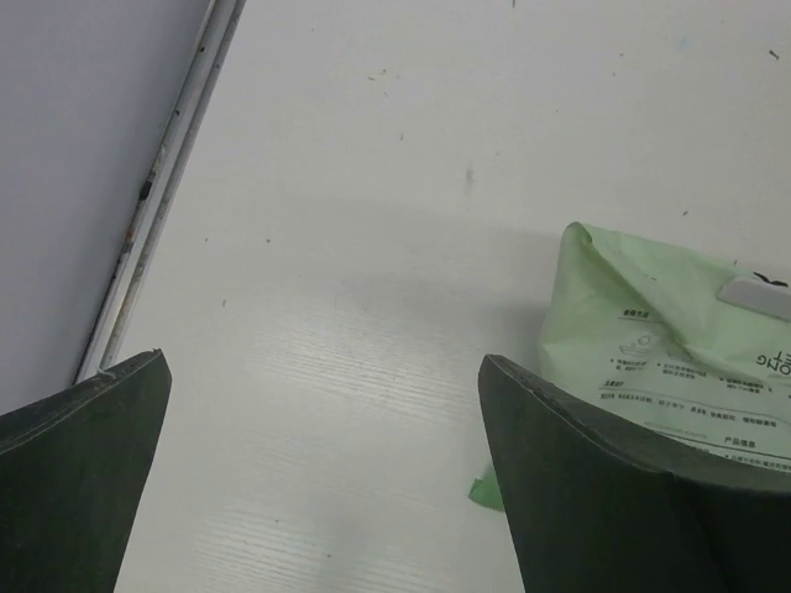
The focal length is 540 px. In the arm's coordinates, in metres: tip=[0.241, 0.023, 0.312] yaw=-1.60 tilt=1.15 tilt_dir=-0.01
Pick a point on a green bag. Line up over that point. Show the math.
Green bag: at (722, 376)
Where the gripper would land: (357, 418)
Gap right in the image ≈ 0.246 m
Gap up in the image ≈ 0.023 m
Image right, in the arm's axes = (cos(yaw), sin(yaw)) = (cos(-1.60), sin(-1.60)) = (-0.029, -1.000)
Image up, in the arm's axes = (-sin(yaw), cos(yaw)) = (1.000, -0.029)
Move = gap right × image right + gap up × image up = 0.246 × (-0.029, -1.000) + 0.023 × (1.000, -0.029) = (0.016, -0.247) m
New position = tip + move = (0.241, 0.023) + (0.016, -0.247) = (0.257, -0.224) m
Length of the move = √(0.016² + (-0.247)²) = 0.248 m
Lined up before moving (within 0.02 m)? 0.248 ≥ 0.02, so no
